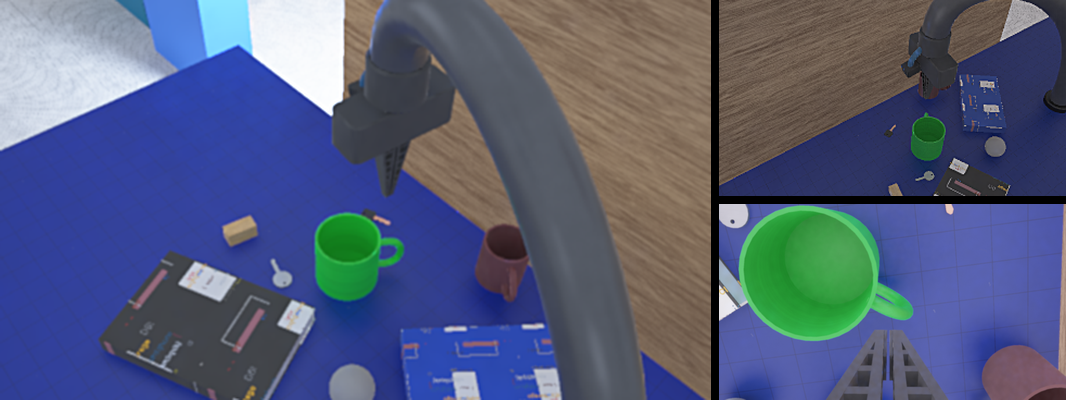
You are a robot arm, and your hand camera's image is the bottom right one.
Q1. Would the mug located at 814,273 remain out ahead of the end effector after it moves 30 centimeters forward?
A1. No.

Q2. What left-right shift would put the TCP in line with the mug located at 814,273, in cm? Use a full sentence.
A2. Centering the tool tip on the mug located at 814,273 calls for a sideways translation of 7.0 centimeters to the left.

